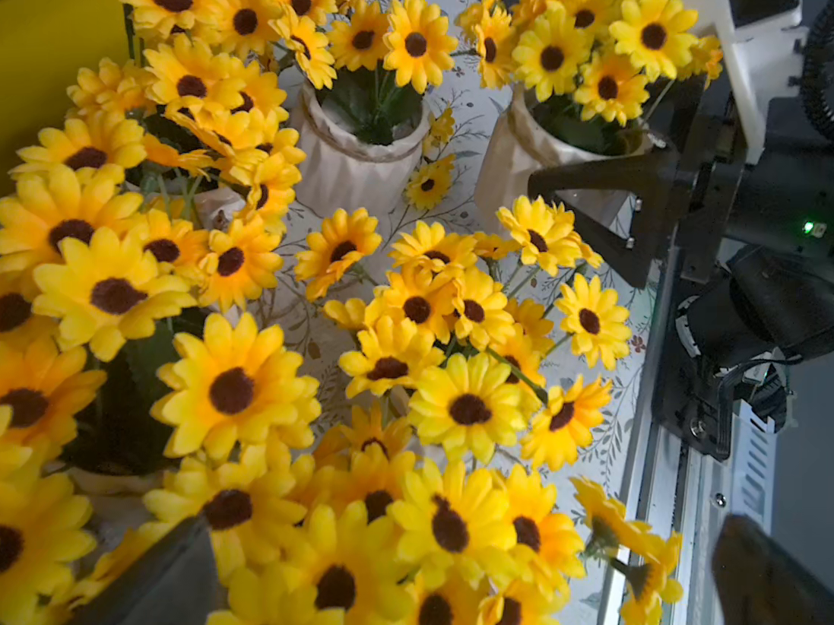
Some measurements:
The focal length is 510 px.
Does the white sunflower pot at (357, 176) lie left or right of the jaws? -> left
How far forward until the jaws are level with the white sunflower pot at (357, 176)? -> 25.4 cm
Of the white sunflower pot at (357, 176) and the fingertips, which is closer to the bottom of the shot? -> the fingertips
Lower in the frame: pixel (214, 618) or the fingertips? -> pixel (214, 618)
